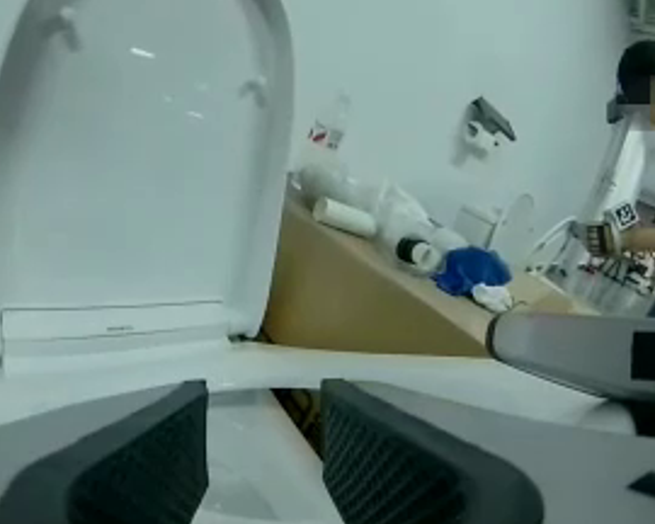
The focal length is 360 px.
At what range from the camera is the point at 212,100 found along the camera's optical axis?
417 millimetres

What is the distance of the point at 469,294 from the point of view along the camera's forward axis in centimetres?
54.0

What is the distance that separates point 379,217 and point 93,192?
1.430 ft

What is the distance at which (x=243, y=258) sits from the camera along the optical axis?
52.5 cm

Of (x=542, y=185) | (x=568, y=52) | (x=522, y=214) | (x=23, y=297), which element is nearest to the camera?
(x=23, y=297)

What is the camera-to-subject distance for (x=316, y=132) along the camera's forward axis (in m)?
0.715

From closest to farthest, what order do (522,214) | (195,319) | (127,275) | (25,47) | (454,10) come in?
(25,47) < (127,275) < (195,319) < (454,10) < (522,214)

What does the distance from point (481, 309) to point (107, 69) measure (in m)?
0.562

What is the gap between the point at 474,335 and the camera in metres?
0.373

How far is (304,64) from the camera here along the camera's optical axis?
2.361 ft

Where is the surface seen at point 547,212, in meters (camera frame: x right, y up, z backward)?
(1.414, 0.280, -2.242)

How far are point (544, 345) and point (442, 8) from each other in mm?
1080

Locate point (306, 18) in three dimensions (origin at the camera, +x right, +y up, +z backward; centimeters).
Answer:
(-2.9, 50.9, -66.9)

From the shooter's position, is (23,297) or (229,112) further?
(229,112)

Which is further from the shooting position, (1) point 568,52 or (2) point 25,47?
(1) point 568,52

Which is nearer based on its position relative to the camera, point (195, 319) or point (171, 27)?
point (171, 27)

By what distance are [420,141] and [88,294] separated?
100.1 cm

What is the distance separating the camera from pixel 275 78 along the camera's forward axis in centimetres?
45.5

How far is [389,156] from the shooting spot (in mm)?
1027

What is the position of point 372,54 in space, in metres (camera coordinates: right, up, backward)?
(0.125, 0.504, -0.822)

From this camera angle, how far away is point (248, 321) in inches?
21.23

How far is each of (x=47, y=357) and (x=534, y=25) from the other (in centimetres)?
183.5

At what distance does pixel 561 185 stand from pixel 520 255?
1.387 m
